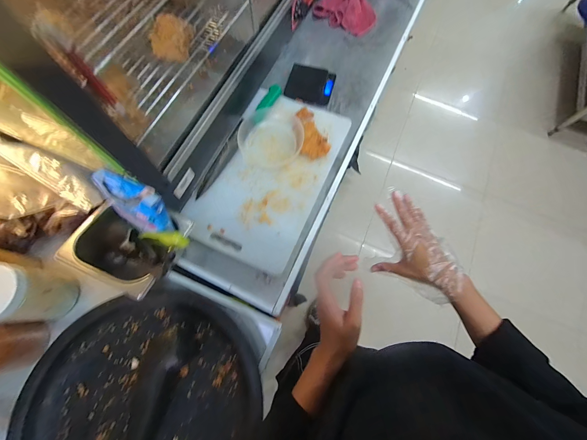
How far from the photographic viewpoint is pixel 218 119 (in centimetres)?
64.2

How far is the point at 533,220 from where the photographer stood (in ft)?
5.850

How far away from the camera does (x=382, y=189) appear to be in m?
1.563

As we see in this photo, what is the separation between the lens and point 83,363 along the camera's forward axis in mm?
441

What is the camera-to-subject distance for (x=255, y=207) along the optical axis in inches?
22.71

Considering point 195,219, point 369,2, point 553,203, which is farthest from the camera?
point 553,203

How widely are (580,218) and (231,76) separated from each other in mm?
2449

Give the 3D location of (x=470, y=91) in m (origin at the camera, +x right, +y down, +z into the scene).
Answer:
(1.451, -1.054, 2.071)

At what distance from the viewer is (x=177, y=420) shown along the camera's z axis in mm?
421

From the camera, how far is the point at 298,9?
0.702m

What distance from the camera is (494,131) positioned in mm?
1796

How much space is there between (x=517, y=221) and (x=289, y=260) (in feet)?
6.642

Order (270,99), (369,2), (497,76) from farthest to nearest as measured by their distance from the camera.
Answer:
(497,76)
(369,2)
(270,99)

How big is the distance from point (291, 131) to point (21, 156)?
1.774ft

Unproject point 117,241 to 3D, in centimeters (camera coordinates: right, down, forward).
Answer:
(-37.6, 4.6, 53.9)

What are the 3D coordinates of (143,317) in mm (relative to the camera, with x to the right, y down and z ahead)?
(-272, 177, 459)

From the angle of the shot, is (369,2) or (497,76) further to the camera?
(497,76)

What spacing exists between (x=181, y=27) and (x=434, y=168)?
6.886 feet

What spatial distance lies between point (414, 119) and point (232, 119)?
1897 mm

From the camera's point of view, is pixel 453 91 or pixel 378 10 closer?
pixel 378 10

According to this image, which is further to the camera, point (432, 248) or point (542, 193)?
point (542, 193)

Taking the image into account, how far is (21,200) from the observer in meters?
0.452

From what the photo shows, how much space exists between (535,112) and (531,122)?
121mm
